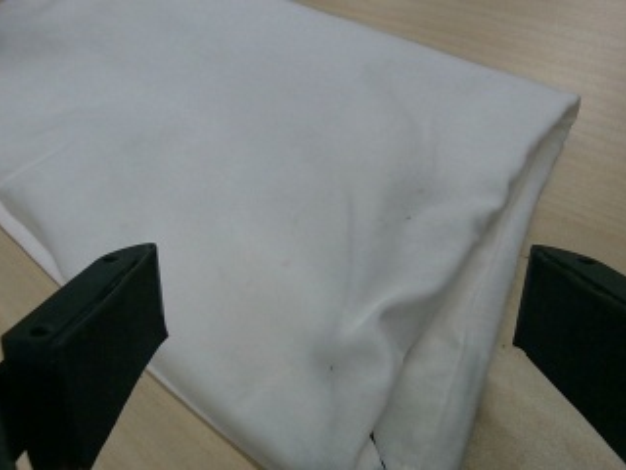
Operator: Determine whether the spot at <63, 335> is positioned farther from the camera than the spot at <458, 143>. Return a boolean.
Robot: false
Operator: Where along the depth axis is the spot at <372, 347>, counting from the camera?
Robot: 127 mm
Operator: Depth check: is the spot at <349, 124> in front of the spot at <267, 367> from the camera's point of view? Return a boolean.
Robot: false
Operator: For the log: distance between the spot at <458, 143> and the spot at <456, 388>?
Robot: 96 mm
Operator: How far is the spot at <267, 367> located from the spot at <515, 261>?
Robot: 90 mm
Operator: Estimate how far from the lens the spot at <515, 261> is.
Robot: 146 mm
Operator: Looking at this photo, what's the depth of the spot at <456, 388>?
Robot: 125 mm
